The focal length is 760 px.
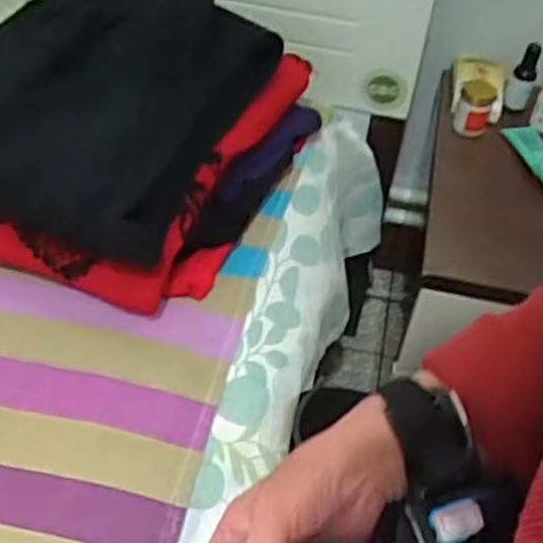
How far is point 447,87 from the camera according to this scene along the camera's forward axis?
1058 millimetres

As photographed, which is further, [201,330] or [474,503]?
[201,330]

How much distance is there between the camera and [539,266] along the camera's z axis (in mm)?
838

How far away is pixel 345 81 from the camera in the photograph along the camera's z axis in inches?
36.90

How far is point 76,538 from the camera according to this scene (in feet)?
1.80

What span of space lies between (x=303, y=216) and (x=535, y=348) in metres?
0.40

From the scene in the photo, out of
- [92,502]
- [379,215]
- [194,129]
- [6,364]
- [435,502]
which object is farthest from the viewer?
[379,215]

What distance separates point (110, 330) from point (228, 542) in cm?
29.7

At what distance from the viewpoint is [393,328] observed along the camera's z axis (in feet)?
4.31

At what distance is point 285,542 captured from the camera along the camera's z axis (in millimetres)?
382

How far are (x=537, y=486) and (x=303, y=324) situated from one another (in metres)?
0.42

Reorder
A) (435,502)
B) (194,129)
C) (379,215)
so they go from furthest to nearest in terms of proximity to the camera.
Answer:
(379,215), (194,129), (435,502)

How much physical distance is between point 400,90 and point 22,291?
1.687 feet

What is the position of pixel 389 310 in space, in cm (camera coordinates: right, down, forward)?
(21.0, 6.9, 133.6)

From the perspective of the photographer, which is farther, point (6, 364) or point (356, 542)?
point (6, 364)

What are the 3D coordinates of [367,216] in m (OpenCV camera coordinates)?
(0.132, -0.076, 1.031)

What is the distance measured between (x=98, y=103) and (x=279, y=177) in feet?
0.68

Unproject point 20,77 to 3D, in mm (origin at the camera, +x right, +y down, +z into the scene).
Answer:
(-228, -176, 694)

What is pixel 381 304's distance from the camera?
136.8 centimetres

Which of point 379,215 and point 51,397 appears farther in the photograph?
point 379,215

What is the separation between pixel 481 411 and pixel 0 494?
0.36m

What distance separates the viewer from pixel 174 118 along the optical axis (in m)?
0.69

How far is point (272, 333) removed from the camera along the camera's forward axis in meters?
0.69
